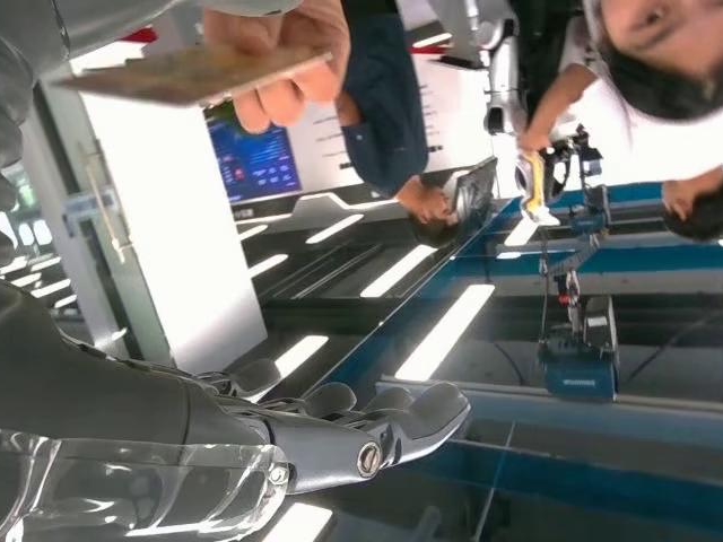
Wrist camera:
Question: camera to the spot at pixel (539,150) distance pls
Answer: The camera is separated from the spot at pixel (539,150) by 163 centimeters.

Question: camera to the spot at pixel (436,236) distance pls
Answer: The camera is separated from the spot at pixel (436,236) by 221 centimeters.

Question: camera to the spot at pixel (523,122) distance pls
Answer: The camera is separated from the spot at pixel (523,122) by 161 centimeters.

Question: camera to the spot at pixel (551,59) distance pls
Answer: The camera is separated from the spot at pixel (551,59) by 163 centimeters.

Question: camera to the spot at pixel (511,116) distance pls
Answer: The camera is separated from the spot at pixel (511,116) by 160 centimeters.

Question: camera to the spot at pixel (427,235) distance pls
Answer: The camera is separated from the spot at pixel (427,235) by 222 centimeters.

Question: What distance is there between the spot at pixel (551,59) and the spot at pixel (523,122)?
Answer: Measured in 3D, the distance from the spot at pixel (551,59) to the spot at pixel (523,122) is 23 centimeters.

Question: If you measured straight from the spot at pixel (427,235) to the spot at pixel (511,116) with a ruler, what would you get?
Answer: The spot at pixel (427,235) and the spot at pixel (511,116) are 73 centimeters apart.

